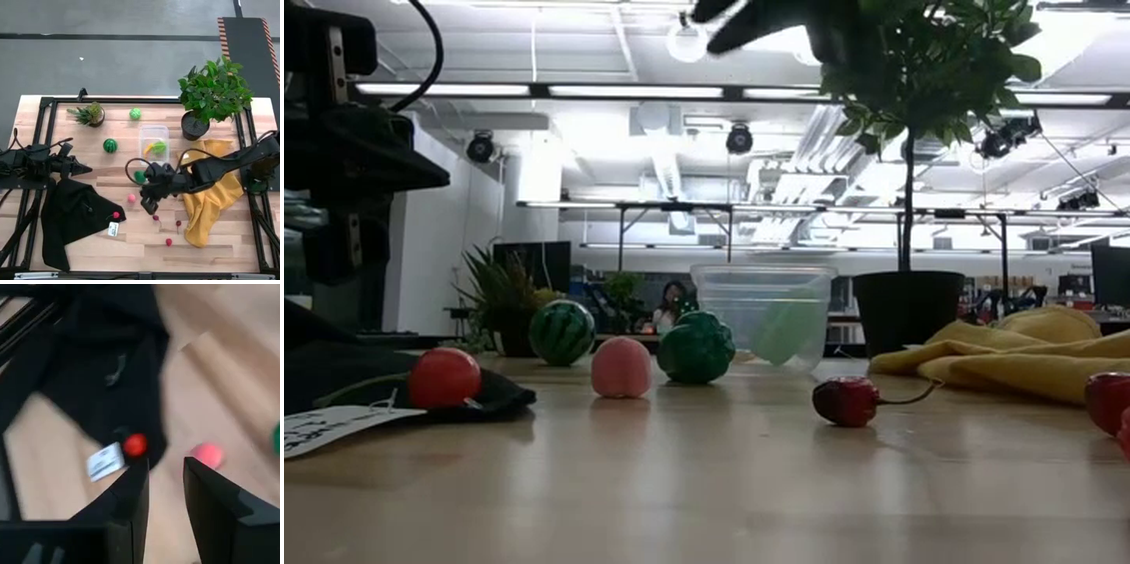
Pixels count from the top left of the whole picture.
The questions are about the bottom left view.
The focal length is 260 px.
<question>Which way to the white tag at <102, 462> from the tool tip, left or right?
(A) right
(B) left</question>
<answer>B</answer>
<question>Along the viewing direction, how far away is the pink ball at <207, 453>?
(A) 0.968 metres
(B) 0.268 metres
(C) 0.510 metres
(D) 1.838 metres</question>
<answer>B</answer>
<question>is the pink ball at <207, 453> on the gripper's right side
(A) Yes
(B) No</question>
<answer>A</answer>
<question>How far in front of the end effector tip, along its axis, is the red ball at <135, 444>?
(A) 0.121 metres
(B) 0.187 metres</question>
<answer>B</answer>
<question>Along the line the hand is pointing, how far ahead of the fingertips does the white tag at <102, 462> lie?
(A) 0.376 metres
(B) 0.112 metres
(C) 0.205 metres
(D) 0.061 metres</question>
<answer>C</answer>
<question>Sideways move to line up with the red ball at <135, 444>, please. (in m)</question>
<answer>Left by 0.020 metres.</answer>
